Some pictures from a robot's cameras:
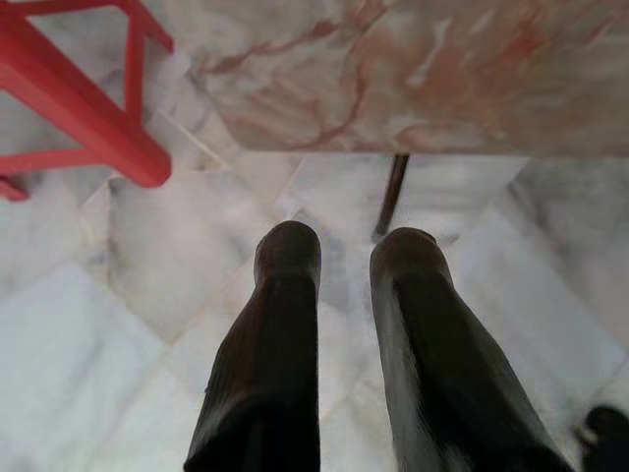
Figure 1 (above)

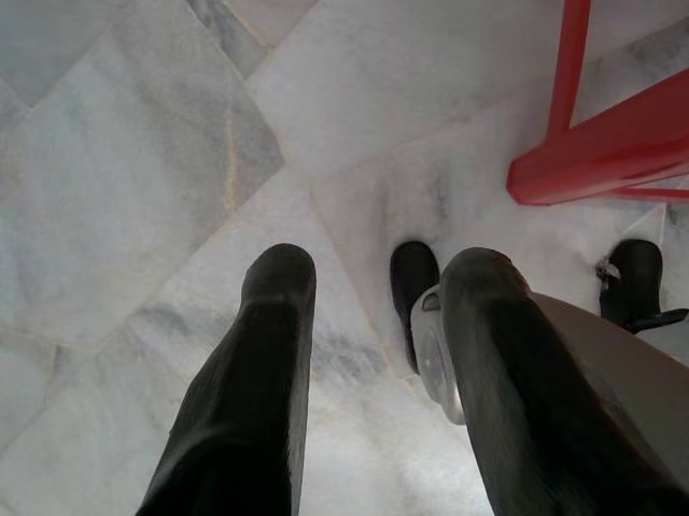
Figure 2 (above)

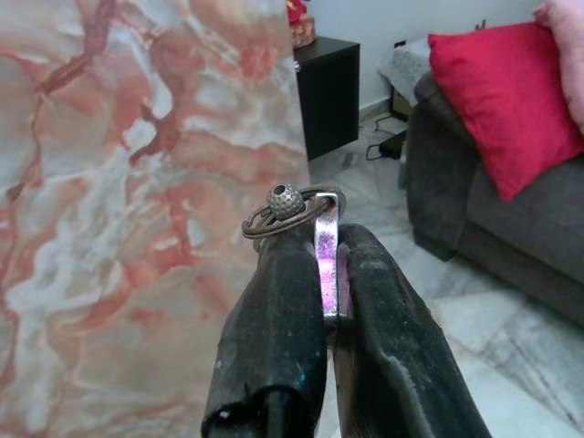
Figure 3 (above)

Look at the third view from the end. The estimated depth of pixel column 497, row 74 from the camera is 33.1 cm.
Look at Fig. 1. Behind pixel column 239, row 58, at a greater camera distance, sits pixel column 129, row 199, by 41.8 cm.
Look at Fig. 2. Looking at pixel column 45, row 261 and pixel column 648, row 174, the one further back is pixel column 45, row 261.
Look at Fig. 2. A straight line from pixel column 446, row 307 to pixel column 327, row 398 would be 60.5 cm long.
